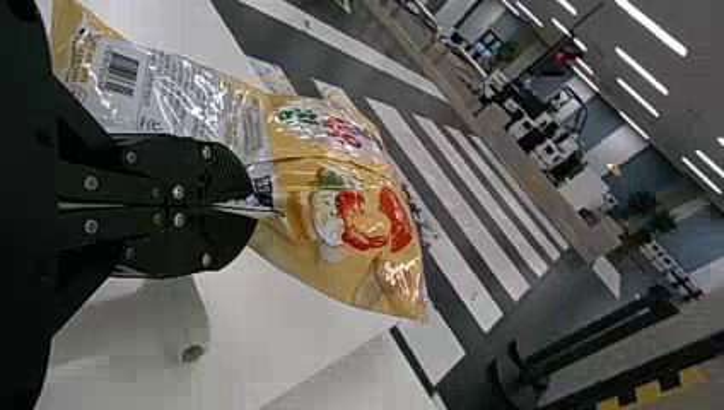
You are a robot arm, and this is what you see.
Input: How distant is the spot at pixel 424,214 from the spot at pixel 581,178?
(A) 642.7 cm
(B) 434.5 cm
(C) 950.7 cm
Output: A
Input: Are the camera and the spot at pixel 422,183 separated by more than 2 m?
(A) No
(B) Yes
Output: B
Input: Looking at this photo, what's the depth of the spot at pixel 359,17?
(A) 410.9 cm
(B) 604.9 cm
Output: B
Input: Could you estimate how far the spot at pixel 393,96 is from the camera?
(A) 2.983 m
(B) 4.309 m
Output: B
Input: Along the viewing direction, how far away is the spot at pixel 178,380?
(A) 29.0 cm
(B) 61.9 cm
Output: A
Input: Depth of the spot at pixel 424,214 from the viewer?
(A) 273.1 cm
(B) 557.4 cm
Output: A
